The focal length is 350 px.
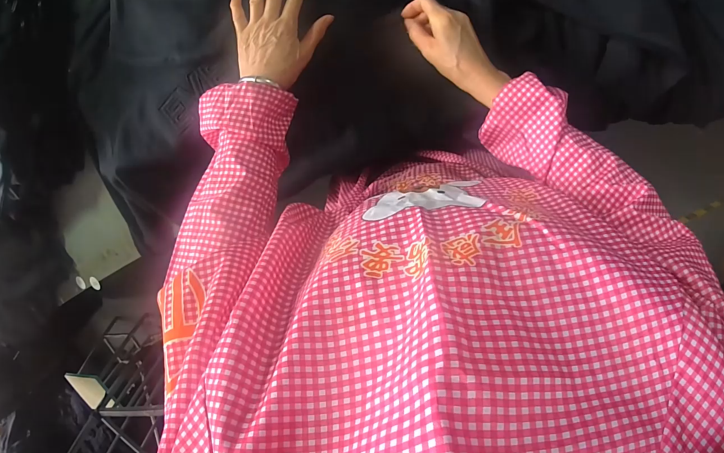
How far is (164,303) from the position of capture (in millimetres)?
251

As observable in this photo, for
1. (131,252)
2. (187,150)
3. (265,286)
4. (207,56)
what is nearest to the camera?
(265,286)

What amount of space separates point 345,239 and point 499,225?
0.10 meters

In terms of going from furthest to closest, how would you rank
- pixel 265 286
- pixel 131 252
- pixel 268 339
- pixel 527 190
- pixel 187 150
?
1. pixel 131 252
2. pixel 187 150
3. pixel 527 190
4. pixel 265 286
5. pixel 268 339

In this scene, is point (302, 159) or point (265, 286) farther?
point (302, 159)

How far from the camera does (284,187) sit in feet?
1.72

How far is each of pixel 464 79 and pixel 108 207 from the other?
0.72 metres

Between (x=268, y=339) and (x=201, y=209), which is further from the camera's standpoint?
(x=201, y=209)

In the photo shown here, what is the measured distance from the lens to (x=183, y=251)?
0.30 meters

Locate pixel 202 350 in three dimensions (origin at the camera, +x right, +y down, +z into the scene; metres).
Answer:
(-0.106, 0.080, 0.201)

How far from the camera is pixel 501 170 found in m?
0.48

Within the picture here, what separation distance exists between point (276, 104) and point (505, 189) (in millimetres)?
236

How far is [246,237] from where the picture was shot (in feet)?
1.01

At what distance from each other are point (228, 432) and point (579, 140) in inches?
14.57

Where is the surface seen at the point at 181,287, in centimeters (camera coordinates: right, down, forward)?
(-14.9, 4.8, 25.4)

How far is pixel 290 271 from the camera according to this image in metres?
0.27

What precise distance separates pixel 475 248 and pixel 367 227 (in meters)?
0.08

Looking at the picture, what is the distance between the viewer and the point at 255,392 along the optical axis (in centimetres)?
17.0

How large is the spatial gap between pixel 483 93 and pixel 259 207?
0.846 ft

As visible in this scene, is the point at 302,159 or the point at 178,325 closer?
the point at 178,325

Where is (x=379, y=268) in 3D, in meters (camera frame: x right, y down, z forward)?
(0.011, 0.025, 0.208)

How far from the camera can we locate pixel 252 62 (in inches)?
13.57

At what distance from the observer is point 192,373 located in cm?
18.7
